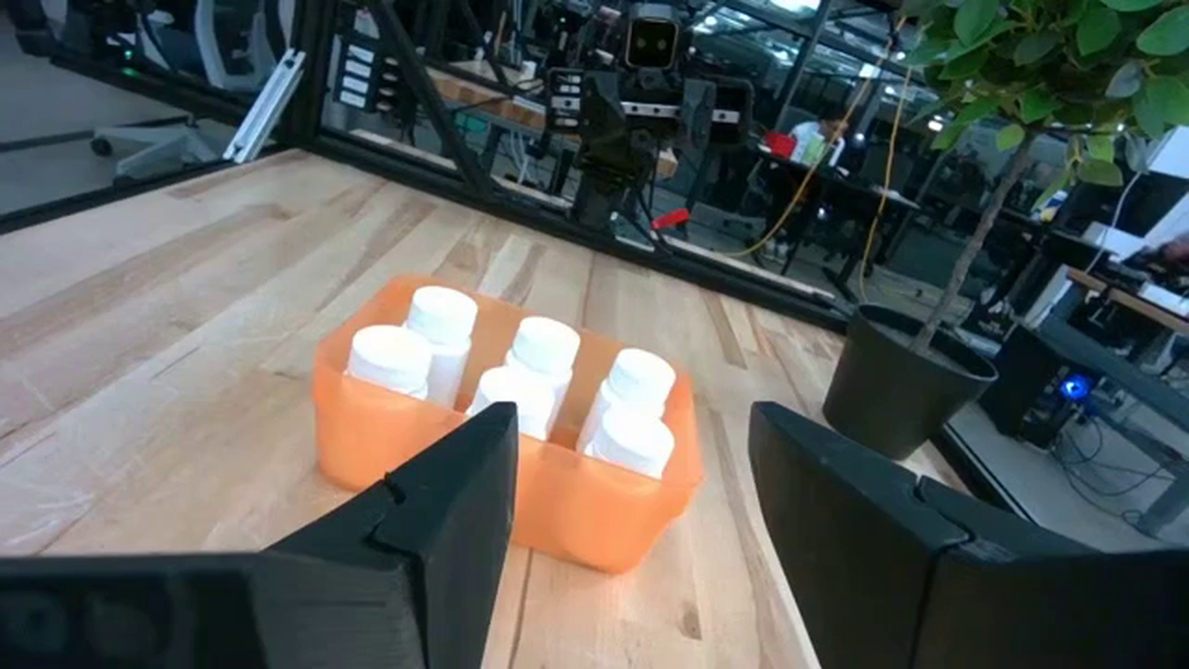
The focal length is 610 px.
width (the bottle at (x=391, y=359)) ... 34 millimeters
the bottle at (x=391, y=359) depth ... 260 millimeters
